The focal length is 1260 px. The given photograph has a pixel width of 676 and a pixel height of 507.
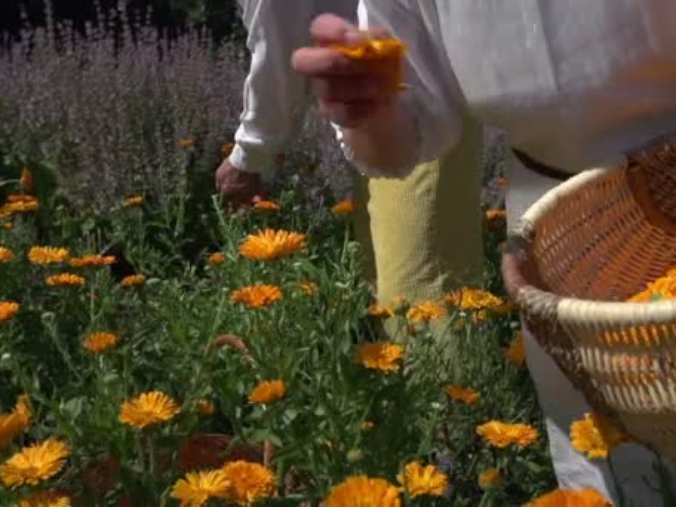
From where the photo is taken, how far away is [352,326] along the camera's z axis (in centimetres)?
181

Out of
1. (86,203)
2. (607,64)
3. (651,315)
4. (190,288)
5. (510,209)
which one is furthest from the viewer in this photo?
(86,203)

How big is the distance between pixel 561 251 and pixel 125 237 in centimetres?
155

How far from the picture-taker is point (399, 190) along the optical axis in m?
2.13

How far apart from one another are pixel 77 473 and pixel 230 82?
278 centimetres

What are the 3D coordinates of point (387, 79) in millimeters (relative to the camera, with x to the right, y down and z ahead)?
(51, -177, 1279)

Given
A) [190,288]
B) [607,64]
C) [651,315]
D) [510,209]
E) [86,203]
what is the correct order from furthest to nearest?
[86,203], [190,288], [510,209], [607,64], [651,315]

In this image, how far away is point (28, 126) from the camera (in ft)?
12.5

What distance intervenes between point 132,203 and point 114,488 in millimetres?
1332

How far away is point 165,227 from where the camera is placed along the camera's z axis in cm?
307

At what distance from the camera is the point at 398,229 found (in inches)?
84.4

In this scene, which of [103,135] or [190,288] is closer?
[190,288]

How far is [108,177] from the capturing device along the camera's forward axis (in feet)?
10.9

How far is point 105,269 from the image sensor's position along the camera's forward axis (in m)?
2.21

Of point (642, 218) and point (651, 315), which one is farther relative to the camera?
point (642, 218)

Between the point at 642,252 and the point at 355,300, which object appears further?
the point at 355,300

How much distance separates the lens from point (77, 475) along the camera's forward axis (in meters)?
1.41

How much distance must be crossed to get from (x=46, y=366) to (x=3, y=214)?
51 centimetres

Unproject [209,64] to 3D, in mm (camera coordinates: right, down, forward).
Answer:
(-433, -639, 4265)

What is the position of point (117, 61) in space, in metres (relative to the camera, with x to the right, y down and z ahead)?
(-0.75, -0.66, 4.33)

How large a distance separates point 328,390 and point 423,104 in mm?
368

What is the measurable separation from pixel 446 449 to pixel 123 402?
1.45 ft

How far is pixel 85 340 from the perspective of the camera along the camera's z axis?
1755mm
